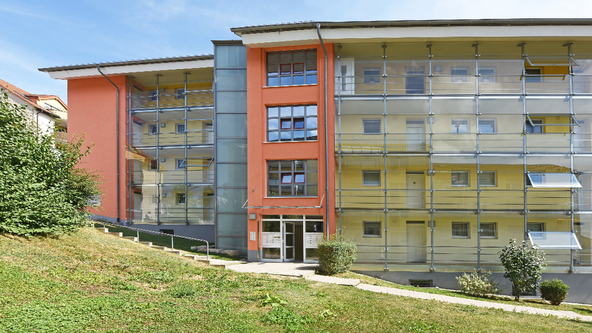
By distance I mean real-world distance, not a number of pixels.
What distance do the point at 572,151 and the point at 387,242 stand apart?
8.97 meters

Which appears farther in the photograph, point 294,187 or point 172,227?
point 172,227

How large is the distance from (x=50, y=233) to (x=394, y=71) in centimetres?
1484

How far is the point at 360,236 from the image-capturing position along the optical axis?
16.2 meters

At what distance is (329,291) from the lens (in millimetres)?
10383

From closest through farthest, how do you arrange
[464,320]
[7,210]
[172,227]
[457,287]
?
[464,320] → [7,210] → [457,287] → [172,227]

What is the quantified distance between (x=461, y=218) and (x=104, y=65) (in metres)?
20.6

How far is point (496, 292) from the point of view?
13.7 meters

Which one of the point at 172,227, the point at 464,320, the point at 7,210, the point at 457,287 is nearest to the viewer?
the point at 464,320

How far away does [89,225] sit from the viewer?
15.6m

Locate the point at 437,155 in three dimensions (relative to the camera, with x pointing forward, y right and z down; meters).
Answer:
(15.87, 6.09, -0.49)

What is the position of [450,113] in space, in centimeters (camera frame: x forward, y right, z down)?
(1596, 670, -231)

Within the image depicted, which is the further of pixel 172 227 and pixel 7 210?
pixel 172 227

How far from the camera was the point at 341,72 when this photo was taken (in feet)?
54.9

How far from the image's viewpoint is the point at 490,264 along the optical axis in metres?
15.5

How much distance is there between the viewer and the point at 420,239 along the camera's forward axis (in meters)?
16.2

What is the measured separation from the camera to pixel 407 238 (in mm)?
16139

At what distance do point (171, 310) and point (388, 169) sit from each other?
11.4 metres

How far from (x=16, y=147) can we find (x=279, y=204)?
31.6ft

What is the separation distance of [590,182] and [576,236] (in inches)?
102

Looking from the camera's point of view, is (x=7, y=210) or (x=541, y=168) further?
(x=541, y=168)

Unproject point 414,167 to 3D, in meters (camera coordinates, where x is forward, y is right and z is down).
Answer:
(16.21, 5.21, 0.06)

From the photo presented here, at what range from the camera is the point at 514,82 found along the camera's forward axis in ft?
53.9
